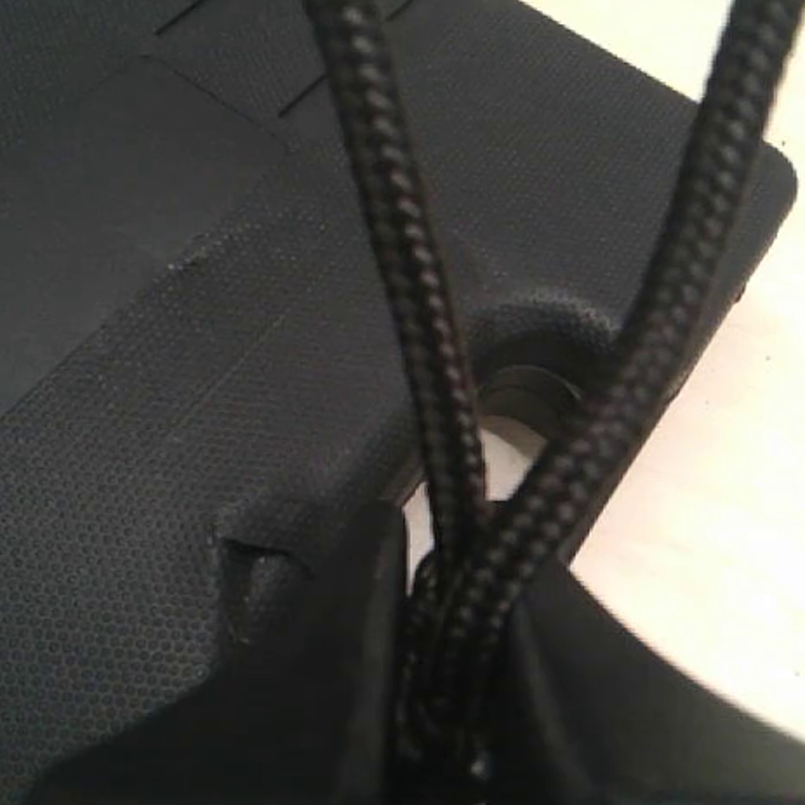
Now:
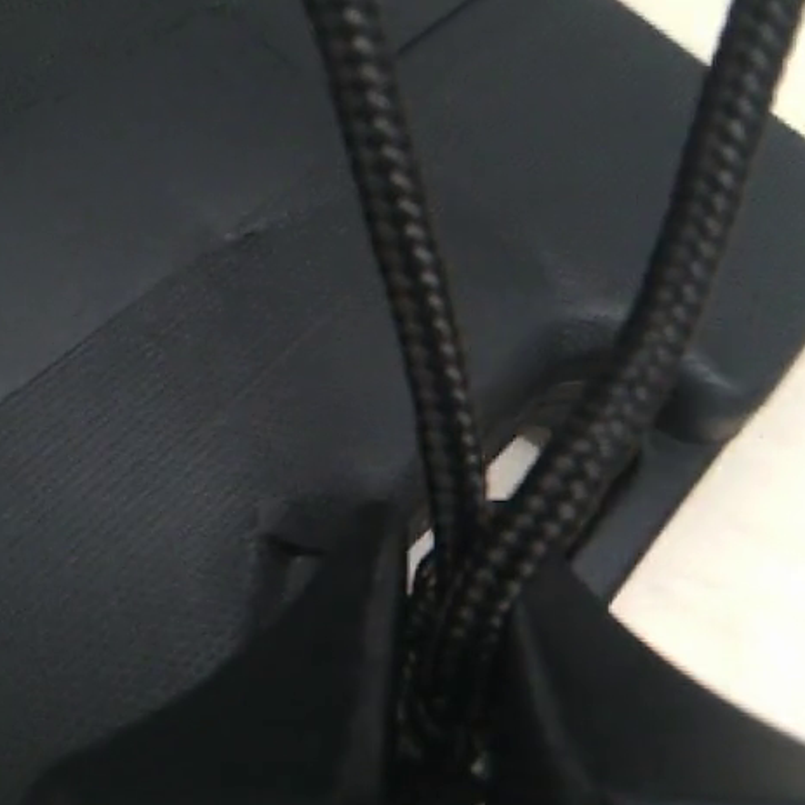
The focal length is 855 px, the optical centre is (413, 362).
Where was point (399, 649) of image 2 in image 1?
on the gripper
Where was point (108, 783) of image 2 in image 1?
on the gripper
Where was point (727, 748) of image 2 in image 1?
on the gripper
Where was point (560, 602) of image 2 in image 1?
on the gripper
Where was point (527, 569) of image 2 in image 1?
on the gripper
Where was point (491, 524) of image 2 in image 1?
on the gripper
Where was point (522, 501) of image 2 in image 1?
on the gripper
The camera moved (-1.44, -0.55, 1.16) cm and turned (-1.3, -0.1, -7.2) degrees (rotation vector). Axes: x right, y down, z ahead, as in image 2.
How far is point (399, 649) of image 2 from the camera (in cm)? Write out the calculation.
In image 1: it moves with the camera, so can't triangulate
Depth by eye ≈ 9.2 cm
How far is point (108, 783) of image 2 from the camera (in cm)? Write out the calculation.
In image 1: it moves with the camera, so can't triangulate
Depth by eye ≈ 5.3 cm
